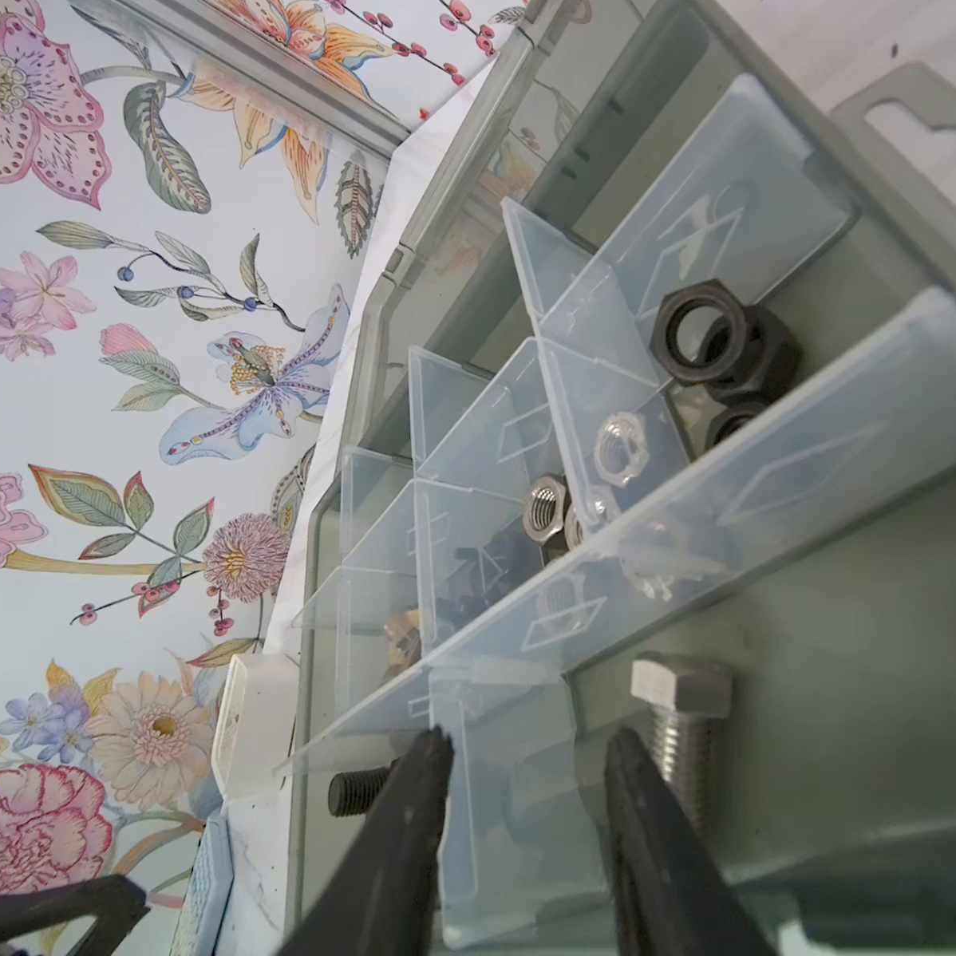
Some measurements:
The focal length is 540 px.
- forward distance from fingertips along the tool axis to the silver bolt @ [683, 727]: 1.1 in
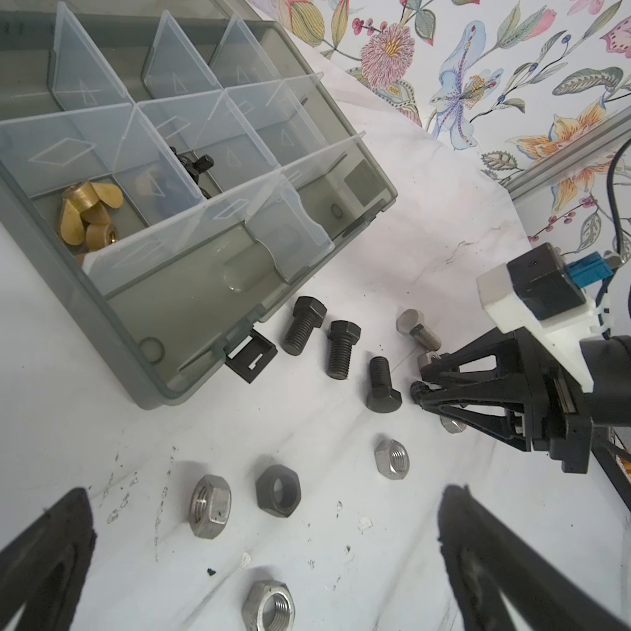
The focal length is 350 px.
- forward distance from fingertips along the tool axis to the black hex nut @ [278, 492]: 3.0 in
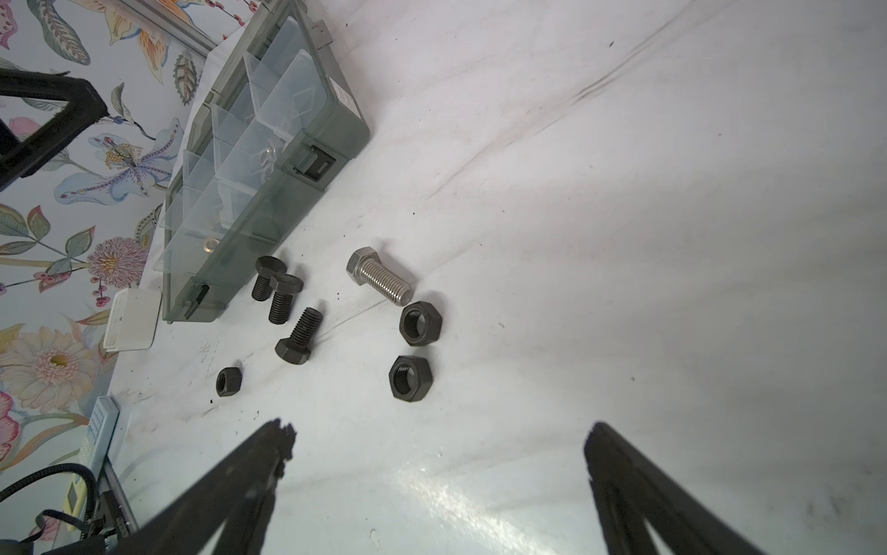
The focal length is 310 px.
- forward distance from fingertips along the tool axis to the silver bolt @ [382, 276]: 4.9 in
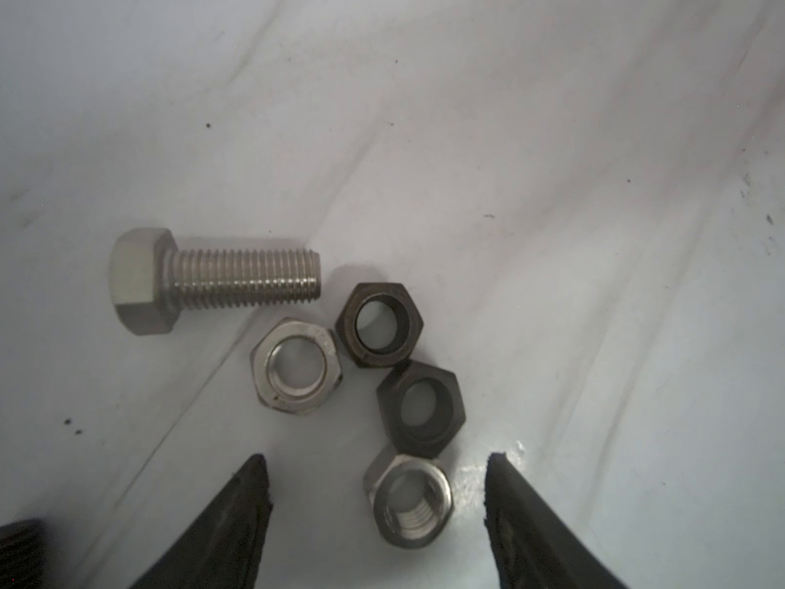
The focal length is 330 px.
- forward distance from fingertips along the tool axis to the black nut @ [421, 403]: 0.8 in
